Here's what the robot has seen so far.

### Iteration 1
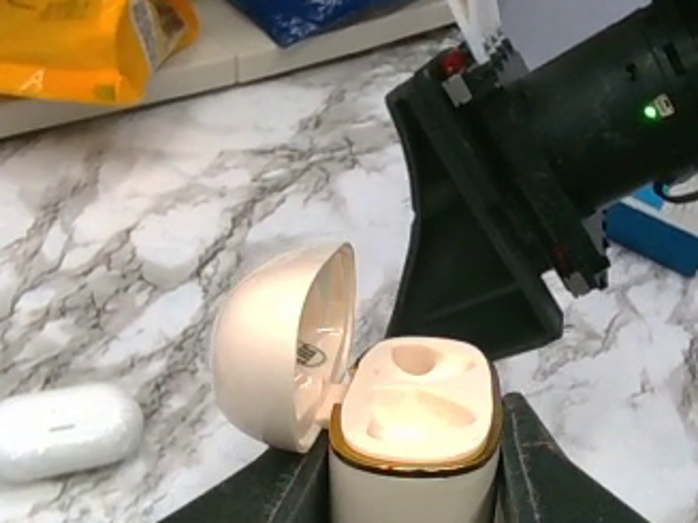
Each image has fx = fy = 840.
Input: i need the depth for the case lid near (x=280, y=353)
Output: Approx. 0.101 m
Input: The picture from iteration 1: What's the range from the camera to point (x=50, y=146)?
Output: Approx. 0.549 m

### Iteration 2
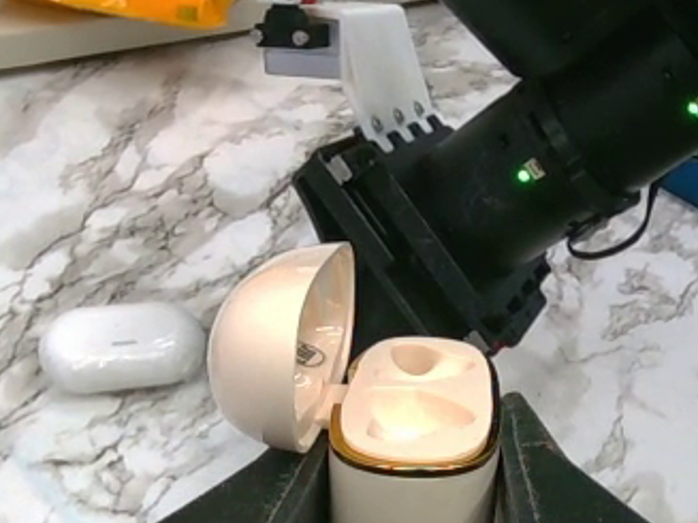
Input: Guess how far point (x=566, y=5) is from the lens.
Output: Approx. 0.234 m
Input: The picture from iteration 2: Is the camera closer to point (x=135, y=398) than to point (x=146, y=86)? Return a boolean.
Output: True
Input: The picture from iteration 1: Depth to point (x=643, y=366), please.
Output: Approx. 0.488 m
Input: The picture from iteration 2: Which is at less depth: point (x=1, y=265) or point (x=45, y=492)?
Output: Point (x=45, y=492)
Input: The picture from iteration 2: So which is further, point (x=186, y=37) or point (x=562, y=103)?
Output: Point (x=186, y=37)
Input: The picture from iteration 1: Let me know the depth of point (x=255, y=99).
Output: Approx. 0.629 m
